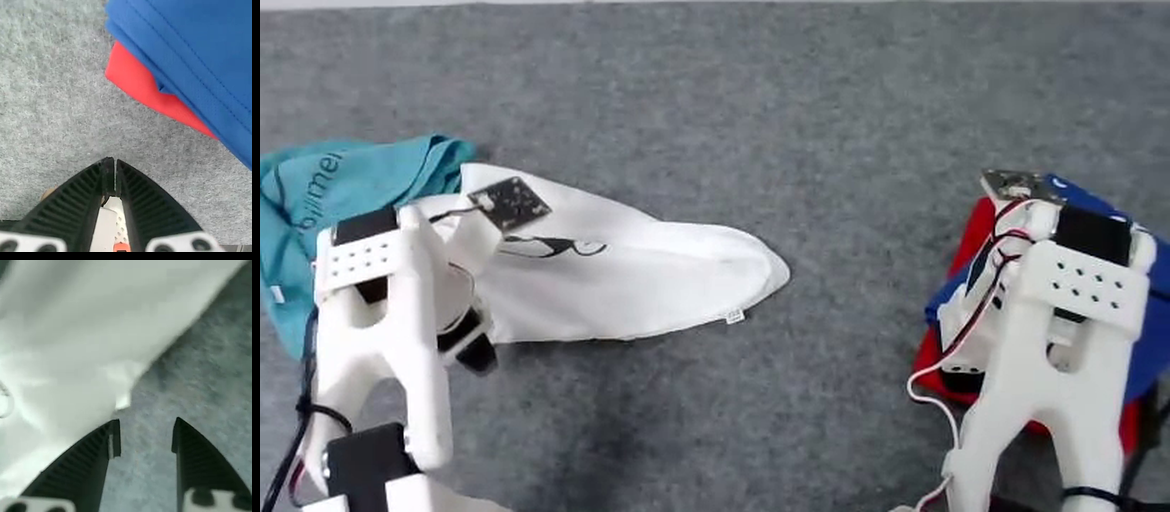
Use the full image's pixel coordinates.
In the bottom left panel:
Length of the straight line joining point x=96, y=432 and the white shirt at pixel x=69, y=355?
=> 4.7 cm
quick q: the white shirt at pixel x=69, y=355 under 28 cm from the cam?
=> yes
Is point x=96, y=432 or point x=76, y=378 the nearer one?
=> point x=96, y=432
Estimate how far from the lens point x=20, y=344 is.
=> 13.4 cm
